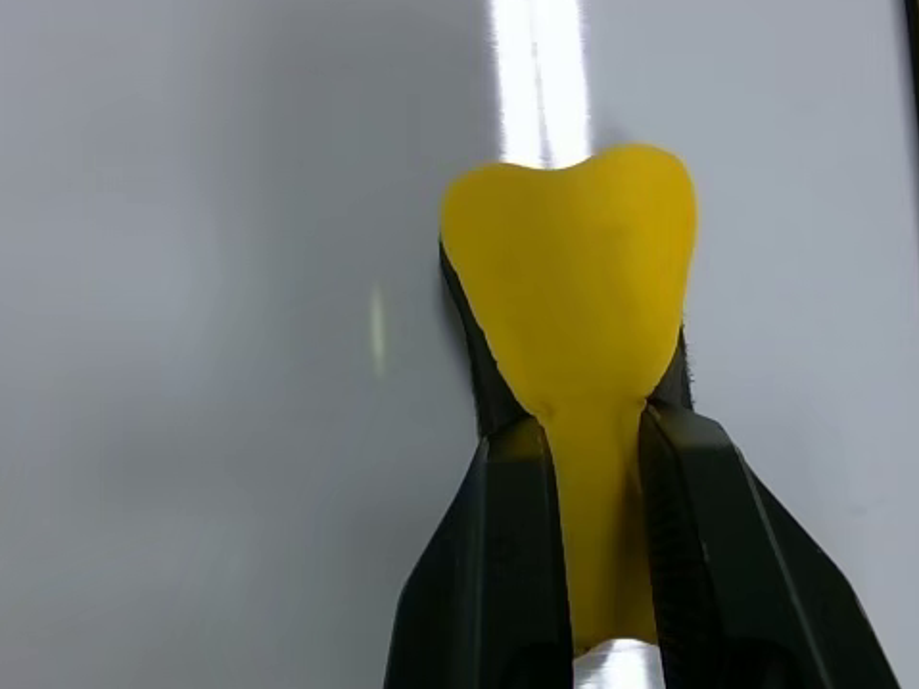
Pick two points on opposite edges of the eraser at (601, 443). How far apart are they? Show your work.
Physical size ~ 6.1 cm
Edges: (562, 170), (628, 629)
Size in the image = sqrt((628 - 562)**2 + (629 - 170)**2) = 464 px
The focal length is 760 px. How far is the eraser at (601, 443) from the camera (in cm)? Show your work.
Distance = focal length * physical size / size in the image = 760 * 6.1 / 464 = 10.0 cm
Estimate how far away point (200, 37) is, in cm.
11.5
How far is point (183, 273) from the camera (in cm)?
11.5
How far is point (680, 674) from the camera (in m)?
0.076
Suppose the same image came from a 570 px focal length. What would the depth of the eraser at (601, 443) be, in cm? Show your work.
Distance = focal length * physical size / size in the image = 570 * 6.1 / 464 = 7.5 cm
